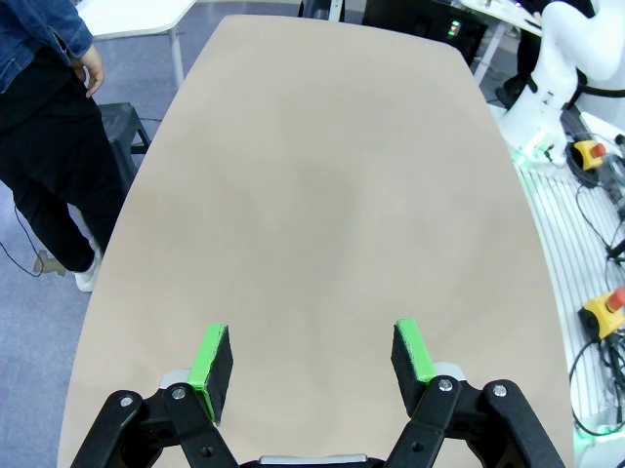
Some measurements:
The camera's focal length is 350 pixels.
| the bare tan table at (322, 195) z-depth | 460mm |
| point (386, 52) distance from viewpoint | 699mm |
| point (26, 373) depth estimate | 1003mm |
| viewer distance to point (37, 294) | 1176mm |
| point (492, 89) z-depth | 2400mm |
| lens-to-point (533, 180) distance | 746mm |
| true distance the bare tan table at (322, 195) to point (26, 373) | 1397mm |
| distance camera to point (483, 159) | 546mm |
